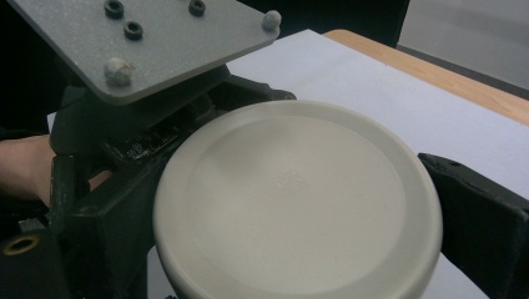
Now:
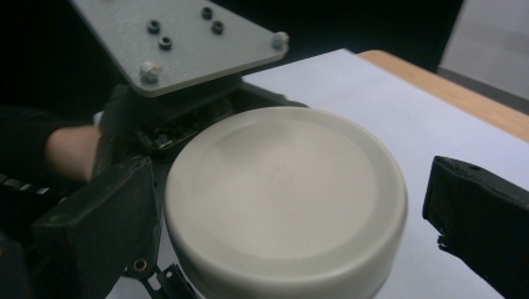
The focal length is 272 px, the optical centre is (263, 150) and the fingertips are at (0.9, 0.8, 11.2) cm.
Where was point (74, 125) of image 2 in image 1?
[17, 137]
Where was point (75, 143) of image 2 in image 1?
[22, 158]
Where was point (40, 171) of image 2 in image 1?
out of view
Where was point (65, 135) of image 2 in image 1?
[8, 148]
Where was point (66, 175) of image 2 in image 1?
[14, 195]
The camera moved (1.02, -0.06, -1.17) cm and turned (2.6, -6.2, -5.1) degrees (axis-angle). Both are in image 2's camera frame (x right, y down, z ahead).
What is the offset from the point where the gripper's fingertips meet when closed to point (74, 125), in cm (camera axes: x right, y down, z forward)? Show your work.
Same point in image 1: (17, 137)
Lens distortion: small
With the camera's turn undone = (17, 137) rotated by (-2.6, 6.2, 5.1) degrees = (68, 131)
Parallax in x = 68 - 74 = -6 px, too small to triangulate
Depth: about 21.5 cm
Right of the camera: about -15.1 cm
Down from the camera: about -2.0 cm
From the fingertips = (right, down, depth) - fingertips = (-15.1, -2.0, 21.5) - (0.9, 0.8, 11.2) = (-16.0, -2.8, 10.3) cm
Would the fingertips close on that exact spot? no
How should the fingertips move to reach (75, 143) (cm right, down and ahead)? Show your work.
Same point in image 1: (22, 158)
Lens distortion: small
With the camera's turn undone = (22, 158) rotated by (-2.6, 6.2, 5.1) degrees = (70, 151)
Parallax in y = 151 - 143 = 8 px, too small to triangulate
Depth: about 20.0 cm
Right of the camera: about -14.0 cm
Down from the camera: about -0.5 cm
From the fingertips = (right, down, depth) - fingertips = (-14.0, -0.5, 20.0) - (0.9, 0.8, 11.2) = (-14.9, -1.3, 8.8) cm
Would the fingertips close on that exact spot? no
